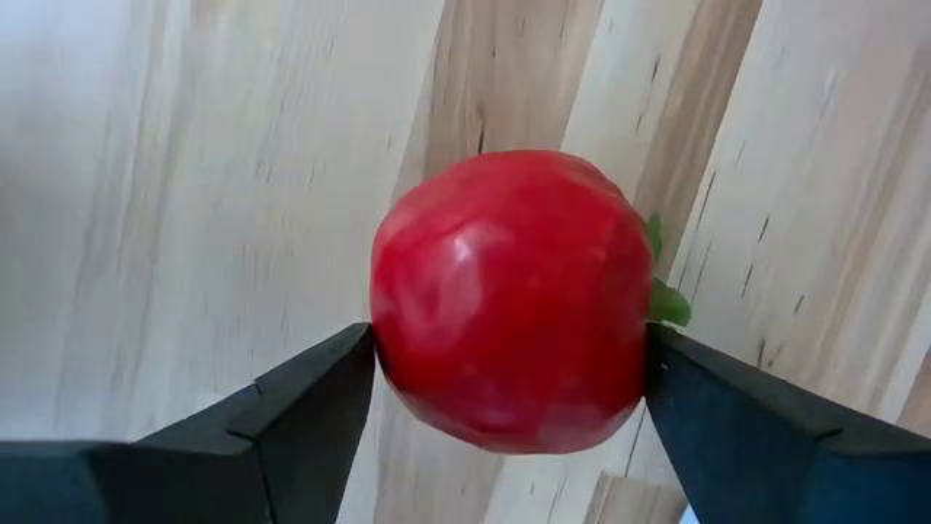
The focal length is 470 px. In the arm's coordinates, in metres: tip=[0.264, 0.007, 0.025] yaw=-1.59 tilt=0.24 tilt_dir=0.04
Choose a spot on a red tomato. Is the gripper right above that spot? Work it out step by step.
Red tomato: at (508, 291)
Where the gripper would land: (512, 348)
Offset right in the picture ~ -0.003 m
Offset up in the picture ~ 0.018 m
Picture right, in the arm's axes = (cos(yaw), sin(yaw)) = (cos(-1.59), sin(-1.59)) = (-0.019, -1.000)
Picture up, in the arm's axes = (-sin(yaw), cos(yaw)) = (1.000, -0.019)
Move = offset right * picture right + offset up * picture up = -0.003 * (-0.019, -1.000) + 0.018 * (1.000, -0.019) = (0.018, 0.003) m
New position = tip + move = (0.264, 0.007) + (0.018, 0.003) = (0.282, 0.010) m
Distance to move = sqrt(0.018**2 + 0.003**2) = 0.018 m
Lined up (within 0.02 m)? 0.018 < 0.02, so yes
